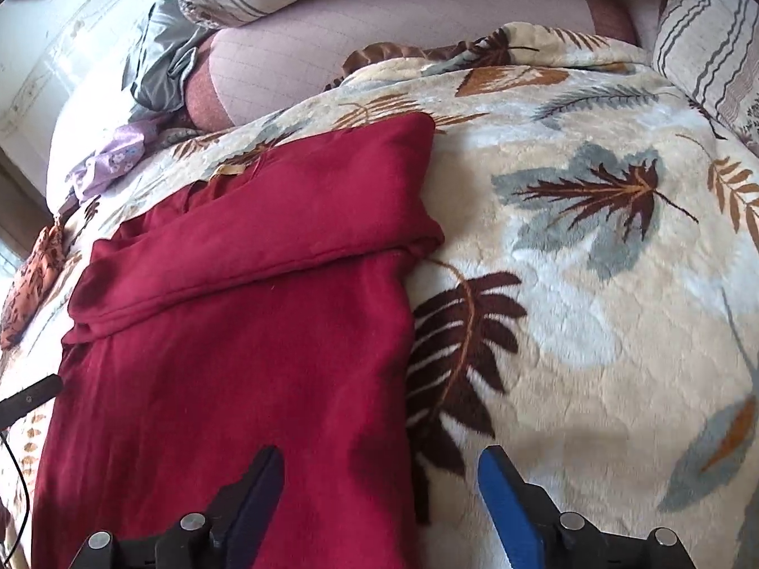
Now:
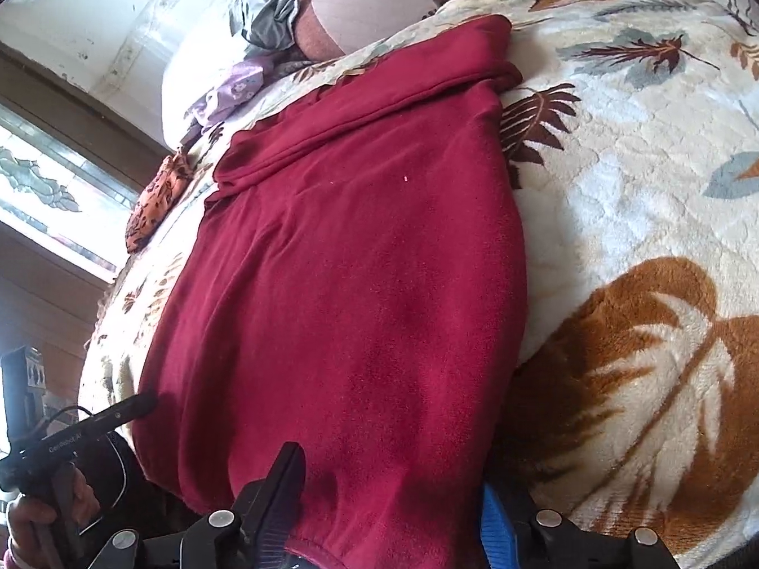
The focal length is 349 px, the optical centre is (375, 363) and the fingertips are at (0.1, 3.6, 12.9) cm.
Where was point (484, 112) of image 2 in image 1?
[387, 332]
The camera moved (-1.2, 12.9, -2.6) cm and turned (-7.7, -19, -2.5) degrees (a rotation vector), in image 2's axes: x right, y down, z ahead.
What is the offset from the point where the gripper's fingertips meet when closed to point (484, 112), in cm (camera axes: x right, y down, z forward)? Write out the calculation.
In image 1: (387, 332)
Lens distortion: too large to triangulate
Depth by eye ~ 16.4 cm
Right of the camera ~ 6.6 cm
Down from the camera ~ -15.3 cm
From the fingertips = (right, down, depth) - fingertips = (6.6, -15.3, 16.4) - (0.1, 3.6, 12.9) = (6.5, -18.9, 3.5) cm
Between the fingers? no
